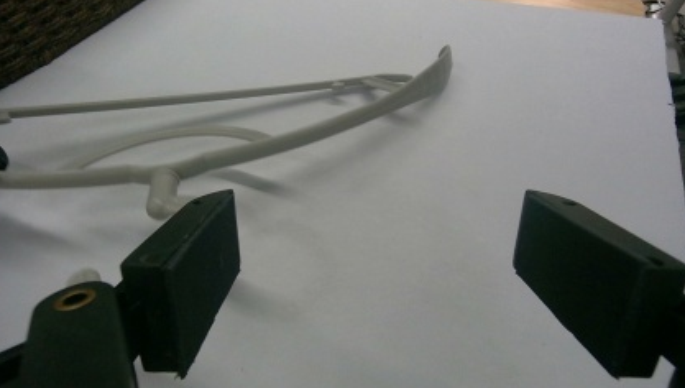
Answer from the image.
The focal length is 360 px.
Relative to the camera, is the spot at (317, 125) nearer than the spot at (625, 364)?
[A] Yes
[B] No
[B]
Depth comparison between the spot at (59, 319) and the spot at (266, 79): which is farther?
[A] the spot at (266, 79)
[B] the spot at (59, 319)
[A]
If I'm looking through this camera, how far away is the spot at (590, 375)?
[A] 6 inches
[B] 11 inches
[A]
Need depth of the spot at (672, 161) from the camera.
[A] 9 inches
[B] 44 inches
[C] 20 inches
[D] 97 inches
[A]
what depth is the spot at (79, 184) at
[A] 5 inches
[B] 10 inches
[B]
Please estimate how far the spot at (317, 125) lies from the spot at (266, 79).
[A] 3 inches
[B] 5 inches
[A]
